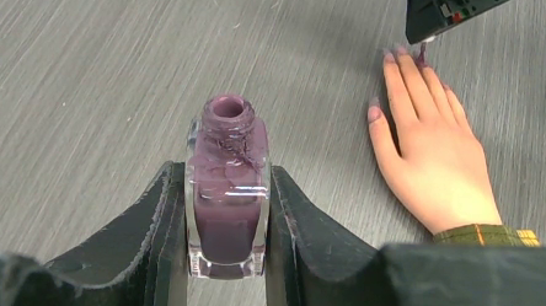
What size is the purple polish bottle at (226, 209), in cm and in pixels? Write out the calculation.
Physical span ≈ 4.6 cm
Edges: (223, 278), (231, 95)
Span in pixels = √((231 - 223)² + (278 - 95)²) = 183 px
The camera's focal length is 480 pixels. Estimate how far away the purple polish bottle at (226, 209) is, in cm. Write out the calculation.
Depth = focal length · physical span / span in pixels = 480 · 4.6 / 183 = 12.1 cm
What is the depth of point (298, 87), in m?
0.45
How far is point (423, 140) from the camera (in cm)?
38.7
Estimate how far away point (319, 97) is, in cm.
44.3
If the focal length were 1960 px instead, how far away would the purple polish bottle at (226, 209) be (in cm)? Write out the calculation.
Depth = focal length · physical span / span in pixels = 1960 · 4.6 / 183 = 49.3 cm
